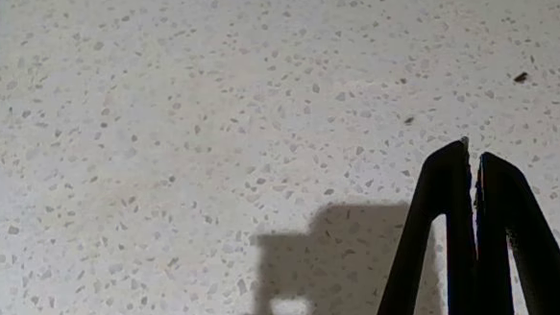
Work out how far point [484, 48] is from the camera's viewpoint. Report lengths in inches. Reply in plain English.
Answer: The distance from the camera to point [484, 48] is 11.1 inches.
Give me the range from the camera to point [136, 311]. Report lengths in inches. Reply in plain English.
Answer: Looking through the camera, point [136, 311] is about 9.7 inches away.
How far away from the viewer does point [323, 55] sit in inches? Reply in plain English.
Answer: The distance between the camera and point [323, 55] comes out to 11.3 inches.
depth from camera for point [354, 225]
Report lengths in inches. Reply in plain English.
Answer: Seen from the camera, point [354, 225] lies at a depth of 9.8 inches.
